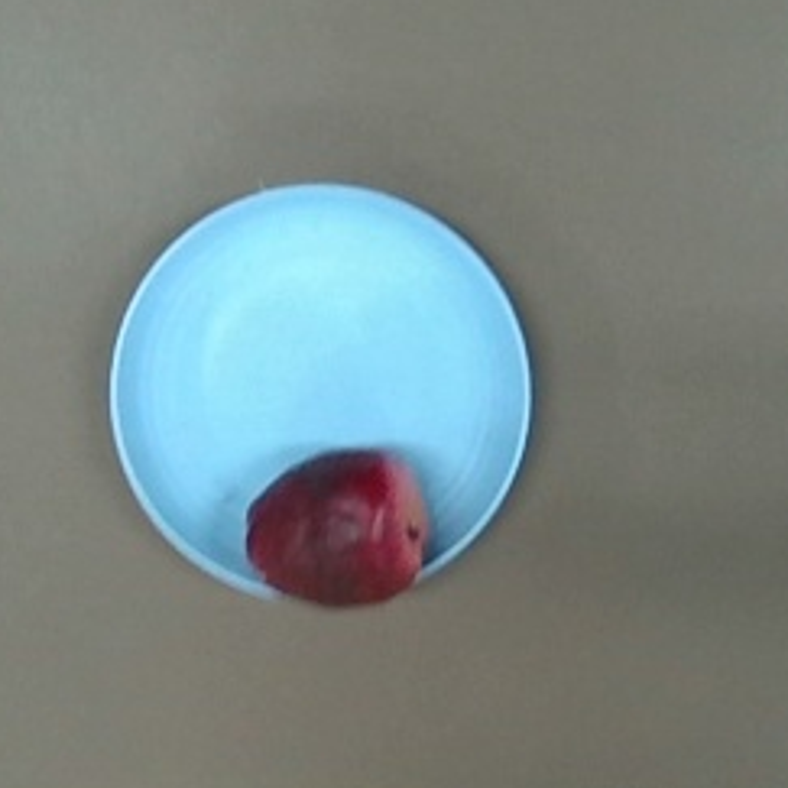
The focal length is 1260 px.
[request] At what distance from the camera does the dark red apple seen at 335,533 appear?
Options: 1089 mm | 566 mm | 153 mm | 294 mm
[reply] 566 mm
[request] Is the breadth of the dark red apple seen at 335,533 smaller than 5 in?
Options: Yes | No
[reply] Yes
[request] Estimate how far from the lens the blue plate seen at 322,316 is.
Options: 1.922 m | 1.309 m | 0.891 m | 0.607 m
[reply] 0.607 m
